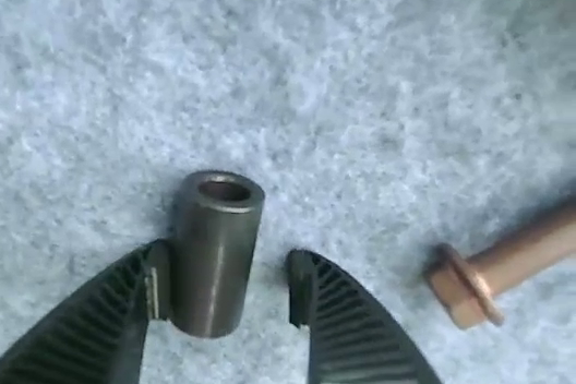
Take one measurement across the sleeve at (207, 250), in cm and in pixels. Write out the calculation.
True span ≈ 4.1 cm
Endpoints: (191, 334), (224, 171)
Span in pixels = √((224 − 191)² + (334 − 171)²) = 166 px
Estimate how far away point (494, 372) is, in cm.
15.5
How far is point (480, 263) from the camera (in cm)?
13.6
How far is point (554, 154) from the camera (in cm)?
12.8
